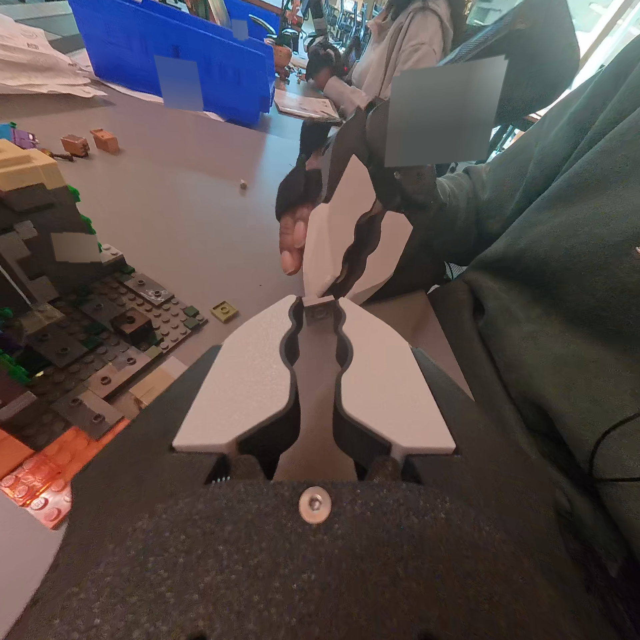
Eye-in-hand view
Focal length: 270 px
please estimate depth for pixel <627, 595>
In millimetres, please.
152 mm
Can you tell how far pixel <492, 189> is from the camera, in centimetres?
32.4 cm
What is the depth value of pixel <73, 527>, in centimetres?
4.9 cm
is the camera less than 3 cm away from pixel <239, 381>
no
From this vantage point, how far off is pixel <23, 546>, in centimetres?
11.5 cm
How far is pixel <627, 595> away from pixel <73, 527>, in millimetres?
270 mm
